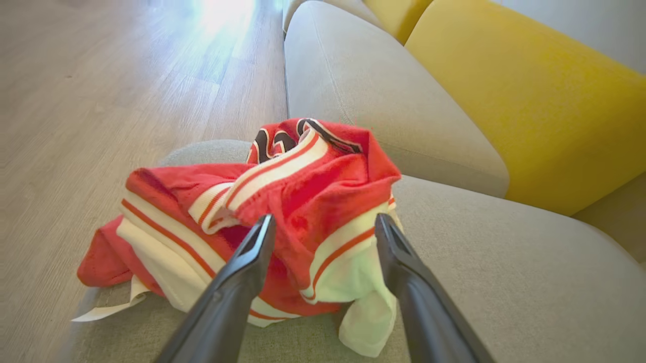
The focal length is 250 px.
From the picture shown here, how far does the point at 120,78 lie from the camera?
2.653 ft

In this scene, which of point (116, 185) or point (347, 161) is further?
point (116, 185)

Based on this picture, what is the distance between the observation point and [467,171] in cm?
54.0

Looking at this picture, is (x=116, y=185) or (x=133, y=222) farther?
(x=116, y=185)

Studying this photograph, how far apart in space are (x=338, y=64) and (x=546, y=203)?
638mm

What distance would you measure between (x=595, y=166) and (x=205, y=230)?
81.1 centimetres

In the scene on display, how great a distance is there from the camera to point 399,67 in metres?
0.77

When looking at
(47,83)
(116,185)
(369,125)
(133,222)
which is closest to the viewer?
(133,222)

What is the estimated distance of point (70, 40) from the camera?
84.9cm

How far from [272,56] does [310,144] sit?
56.19 inches

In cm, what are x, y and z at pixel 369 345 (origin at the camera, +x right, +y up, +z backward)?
(3.1, -10.8, -16.2)

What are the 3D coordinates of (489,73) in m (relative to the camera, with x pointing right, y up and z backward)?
(0.546, 0.349, -0.798)

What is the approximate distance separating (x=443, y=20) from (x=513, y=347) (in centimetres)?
127.6

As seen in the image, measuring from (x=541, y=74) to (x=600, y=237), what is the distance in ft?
1.43

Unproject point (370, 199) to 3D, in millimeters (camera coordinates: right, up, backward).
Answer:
(26, -10, -135)

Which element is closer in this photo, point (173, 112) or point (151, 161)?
point (151, 161)

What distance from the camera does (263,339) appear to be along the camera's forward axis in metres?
0.16

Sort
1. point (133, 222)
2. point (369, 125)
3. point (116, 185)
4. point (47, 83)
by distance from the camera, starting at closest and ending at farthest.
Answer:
point (133, 222)
point (369, 125)
point (116, 185)
point (47, 83)

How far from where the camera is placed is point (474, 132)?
0.64 meters

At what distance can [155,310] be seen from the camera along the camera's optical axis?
15.9cm

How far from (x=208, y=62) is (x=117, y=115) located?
1.726 feet

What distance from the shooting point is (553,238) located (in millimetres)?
391

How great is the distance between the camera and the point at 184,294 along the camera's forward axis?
135 mm
